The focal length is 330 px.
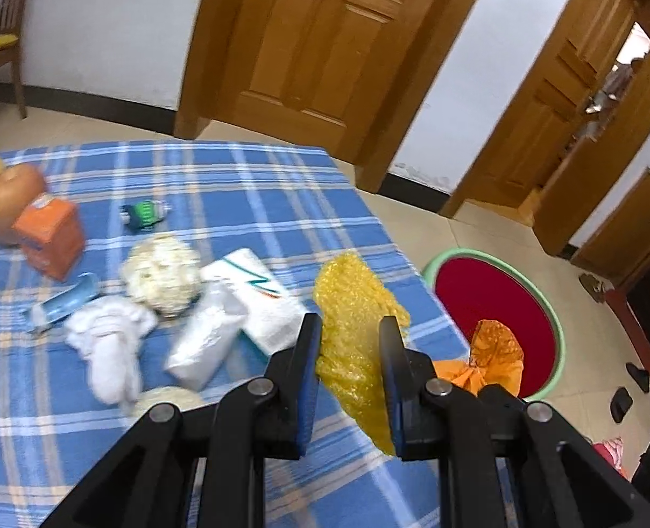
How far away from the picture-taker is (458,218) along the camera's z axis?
63.85 inches

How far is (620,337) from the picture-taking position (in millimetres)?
1445

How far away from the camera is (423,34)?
107.2 cm

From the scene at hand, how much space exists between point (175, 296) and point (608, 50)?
2338 millimetres

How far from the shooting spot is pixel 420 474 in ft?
0.666

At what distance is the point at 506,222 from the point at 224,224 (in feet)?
6.431

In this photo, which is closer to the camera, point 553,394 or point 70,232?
point 70,232

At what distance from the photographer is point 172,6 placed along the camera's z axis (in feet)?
2.897

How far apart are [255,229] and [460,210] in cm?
162.2

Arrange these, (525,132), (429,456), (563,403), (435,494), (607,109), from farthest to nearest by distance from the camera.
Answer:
1. (607,109)
2. (525,132)
3. (563,403)
4. (435,494)
5. (429,456)

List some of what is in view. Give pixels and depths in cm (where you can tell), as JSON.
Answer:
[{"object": "white box", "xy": [255, 293], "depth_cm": 24.7}, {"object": "tablecloth", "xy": [250, 206], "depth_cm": 34.3}, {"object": "pear", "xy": [10, 195]}, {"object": "white wad", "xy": [161, 272], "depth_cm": 20.4}, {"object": "orange carton", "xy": [49, 233]}, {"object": "yellow foam fruit net", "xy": [355, 315]}]

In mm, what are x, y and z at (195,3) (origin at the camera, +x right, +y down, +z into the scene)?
(-519, -955, 886)

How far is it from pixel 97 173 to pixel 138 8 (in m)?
1.186

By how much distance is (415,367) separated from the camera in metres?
0.089

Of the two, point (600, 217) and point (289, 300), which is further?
point (600, 217)

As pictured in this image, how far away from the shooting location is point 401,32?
1.132 m

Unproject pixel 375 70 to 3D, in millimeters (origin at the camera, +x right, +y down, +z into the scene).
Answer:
(212, -857, 1275)

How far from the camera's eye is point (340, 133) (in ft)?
4.963
